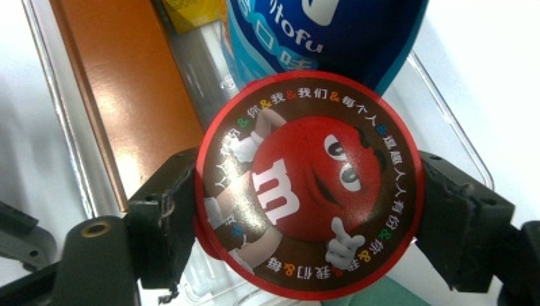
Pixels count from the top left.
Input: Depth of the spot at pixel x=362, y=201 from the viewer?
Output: ~8.6 cm.
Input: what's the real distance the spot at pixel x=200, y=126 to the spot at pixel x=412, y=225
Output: ~10.1 cm.
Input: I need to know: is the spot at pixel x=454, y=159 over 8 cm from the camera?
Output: Yes.
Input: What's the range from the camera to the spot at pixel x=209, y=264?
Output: ~18.4 cm.
